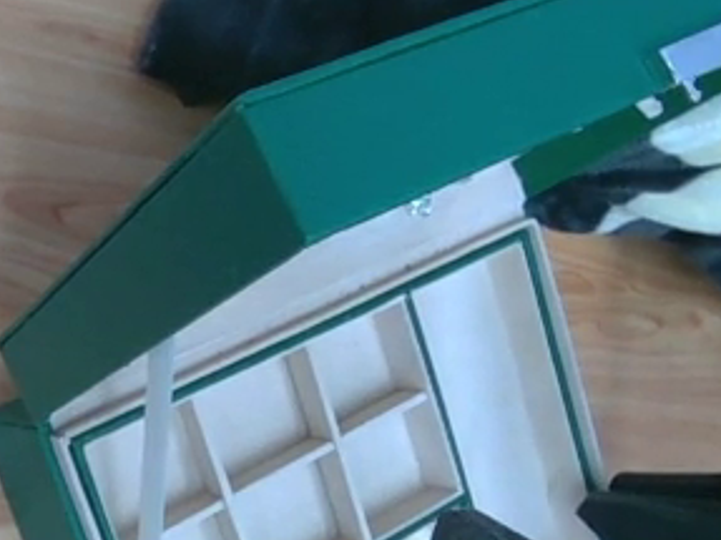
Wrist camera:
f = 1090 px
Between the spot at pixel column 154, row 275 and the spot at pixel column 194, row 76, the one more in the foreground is the spot at pixel column 154, row 275.
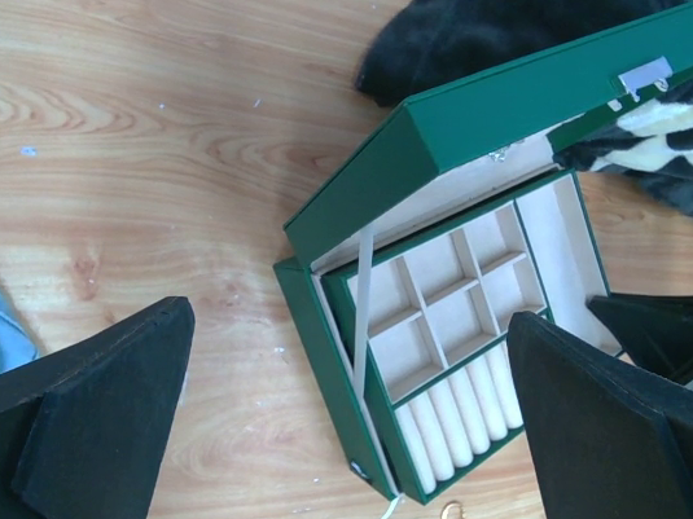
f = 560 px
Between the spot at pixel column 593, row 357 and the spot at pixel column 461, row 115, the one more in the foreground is the spot at pixel column 593, row 357.
